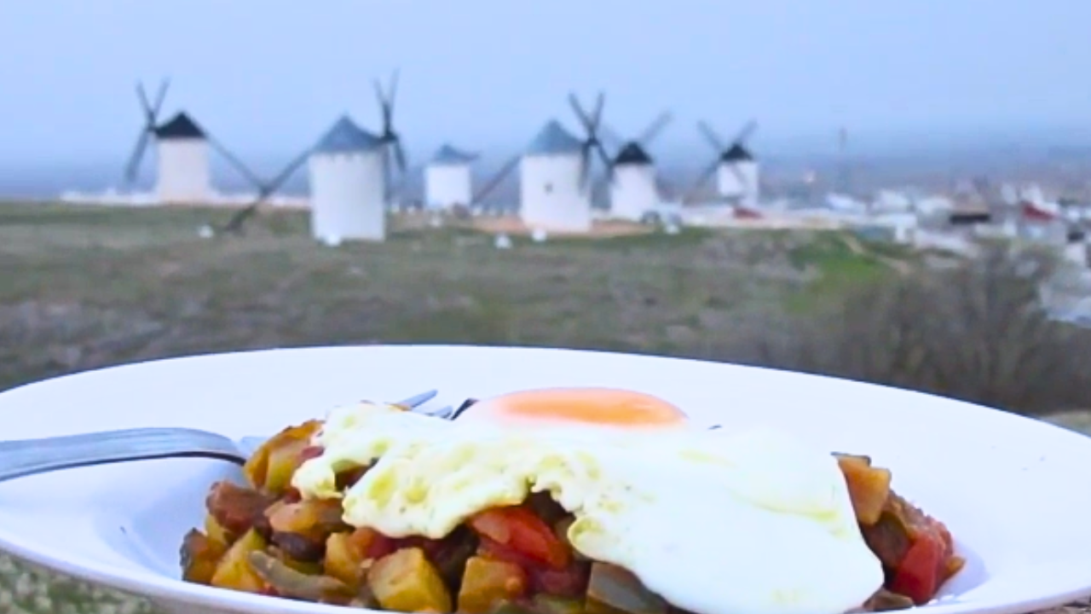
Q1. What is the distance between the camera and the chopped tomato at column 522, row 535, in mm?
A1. Looks like 434 millimeters.

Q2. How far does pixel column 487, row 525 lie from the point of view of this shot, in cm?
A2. I'd estimate 43.5 centimeters.

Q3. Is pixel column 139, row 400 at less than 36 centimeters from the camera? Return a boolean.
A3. False

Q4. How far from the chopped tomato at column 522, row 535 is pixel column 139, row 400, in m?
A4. About 0.136 meters, straight-line.

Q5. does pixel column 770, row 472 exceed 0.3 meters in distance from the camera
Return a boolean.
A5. True

